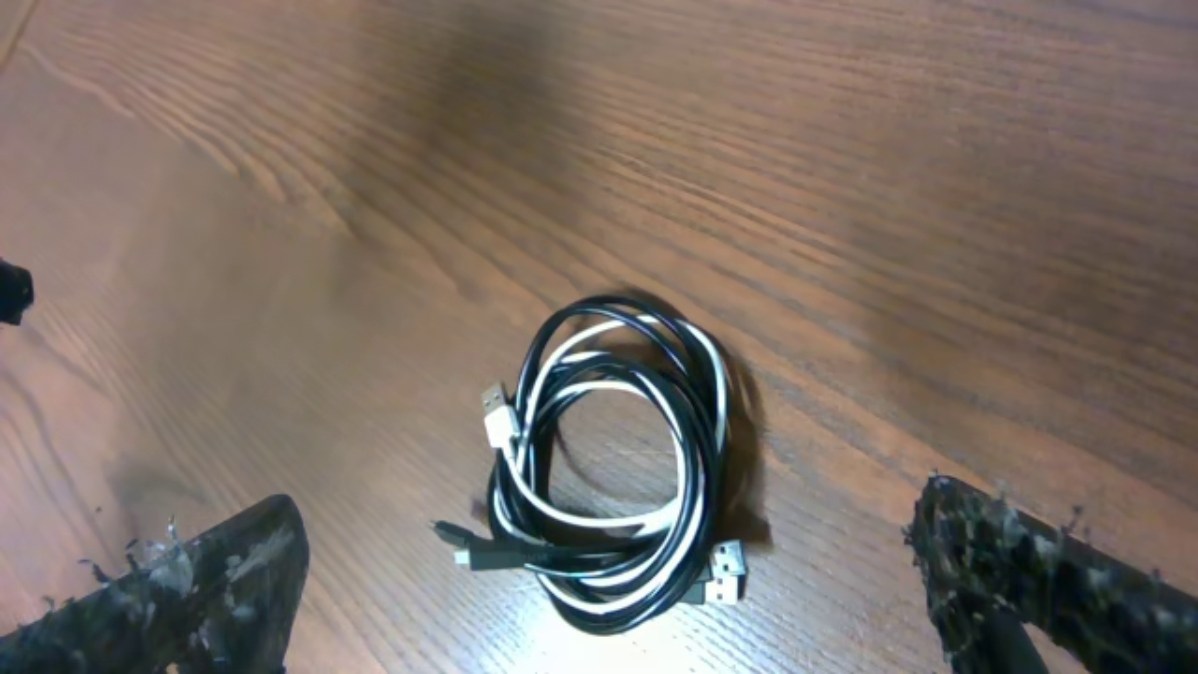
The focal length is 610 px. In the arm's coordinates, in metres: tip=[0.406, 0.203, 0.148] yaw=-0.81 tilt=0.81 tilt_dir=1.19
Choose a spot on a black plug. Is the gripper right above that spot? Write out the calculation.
Black plug: at (459, 540)
Going straight down, the gripper lands at: (758, 534)
Offset right in the image ≈ -0.117 m
Offset up in the image ≈ -0.004 m
Image right, in the arm's axes = (cos(yaw), sin(yaw)) = (cos(-0.81), sin(-0.81)) = (0.689, -0.724)
Image up, in the arm's axes = (-sin(yaw), cos(yaw)) = (0.724, 0.689)
Move = offset right · image right + offset up · image up = -0.117 · (0.689, -0.724) + (-0.004) · (0.724, 0.689) = (-0.084, 0.082) m
New position = tip + move = (0.406, 0.203) + (-0.084, 0.082) = (0.322, 0.285) m
Distance to move = √((-0.084)² + 0.082²) = 0.117 m
Lined up (within 0.02 m)? 0.117 ≥ 0.02, so no
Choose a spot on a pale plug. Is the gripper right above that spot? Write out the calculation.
Pale plug: at (727, 571)
Going straight down, the gripper lands at: (758, 534)
Offset right in the image ≈ -0.009 m
Offset up in the image ≈ -0.012 m
Image right, in the arm's axes = (cos(yaw), sin(yaw)) = (cos(-0.81), sin(-0.81)) = (0.689, -0.724)
Image up, in the arm's axes = (-sin(yaw), cos(yaw)) = (0.724, 0.689)
Move = offset right · image right + offset up · image up = -0.009 · (0.689, -0.724) + (-0.012) · (0.724, 0.689) = (-0.015, -0.002) m
New position = tip + move = (0.406, 0.203) + (-0.015, -0.002) = (0.391, 0.201) m
Distance to move = √((-0.015)² + (-0.002)²) = 0.015 m
Lined up (within 0.02 m)? 0.015 < 0.02, so yes
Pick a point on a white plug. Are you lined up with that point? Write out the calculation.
White plug: at (496, 412)
Going straight down, the gripper lands at: (758, 534)
Offset right in the image ≈ -0.102 m
Offset up in the image ≈ 0.048 m
Image right, in the arm's axes = (cos(yaw), sin(yaw)) = (cos(-0.81), sin(-0.81)) = (0.689, -0.724)
Image up, in the arm's axes = (-sin(yaw), cos(yaw)) = (0.724, 0.689)
Move = offset right · image right + offset up · image up = -0.102 · (0.689, -0.724) + 0.048 · (0.724, 0.689) = (-0.036, 0.107) m
New position = tip + move = (0.406, 0.203) + (-0.036, 0.107) = (0.370, 0.310) m
Distance to move = √((-0.036)² + 0.107²) = 0.113 m
Lined up (within 0.02 m)? 0.113 ≥ 0.02, so no
